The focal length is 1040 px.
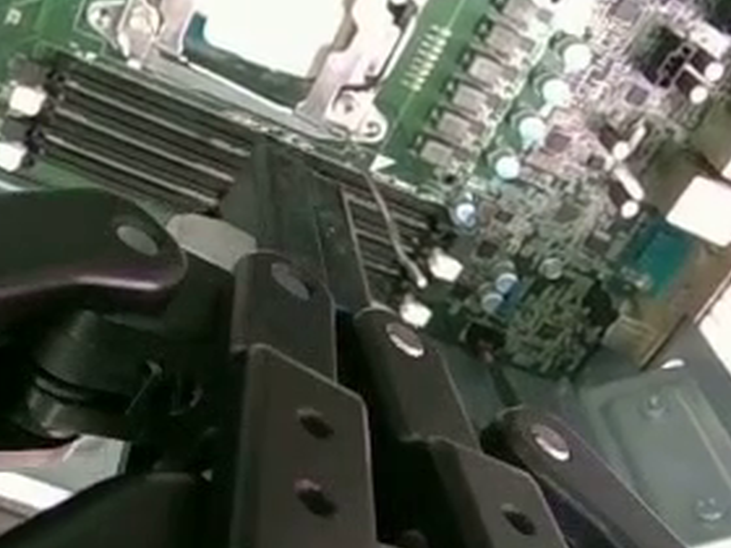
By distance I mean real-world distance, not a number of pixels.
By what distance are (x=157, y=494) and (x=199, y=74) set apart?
257mm

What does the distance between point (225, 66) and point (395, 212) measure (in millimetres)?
78

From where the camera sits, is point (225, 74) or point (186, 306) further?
point (225, 74)

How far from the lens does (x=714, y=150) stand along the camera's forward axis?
0.346m

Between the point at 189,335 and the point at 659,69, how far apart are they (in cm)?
26.7

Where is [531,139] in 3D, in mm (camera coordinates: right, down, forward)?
(52, -43, 347)

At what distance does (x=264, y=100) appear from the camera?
0.335 meters

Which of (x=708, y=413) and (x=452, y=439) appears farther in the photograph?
(x=708, y=413)

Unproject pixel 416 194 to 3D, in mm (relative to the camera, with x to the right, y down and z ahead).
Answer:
(16, -27, 360)

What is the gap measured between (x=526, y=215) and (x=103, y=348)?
27.5cm

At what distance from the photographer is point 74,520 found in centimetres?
8.0

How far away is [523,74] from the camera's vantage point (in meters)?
0.343

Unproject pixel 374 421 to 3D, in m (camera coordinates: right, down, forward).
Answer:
(0.001, 0.016, 0.114)

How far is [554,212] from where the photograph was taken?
1.216 ft

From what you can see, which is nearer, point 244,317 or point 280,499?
point 280,499

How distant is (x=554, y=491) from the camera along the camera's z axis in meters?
0.116

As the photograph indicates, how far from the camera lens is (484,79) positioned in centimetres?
33.6

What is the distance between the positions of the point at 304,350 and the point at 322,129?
236mm

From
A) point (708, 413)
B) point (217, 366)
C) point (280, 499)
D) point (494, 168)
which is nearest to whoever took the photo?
point (280, 499)

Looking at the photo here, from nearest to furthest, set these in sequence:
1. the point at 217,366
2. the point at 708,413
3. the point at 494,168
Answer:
1. the point at 217,366
2. the point at 708,413
3. the point at 494,168

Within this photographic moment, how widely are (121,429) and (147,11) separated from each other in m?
0.228

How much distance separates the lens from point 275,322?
4.48 inches

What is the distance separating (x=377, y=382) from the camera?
119mm
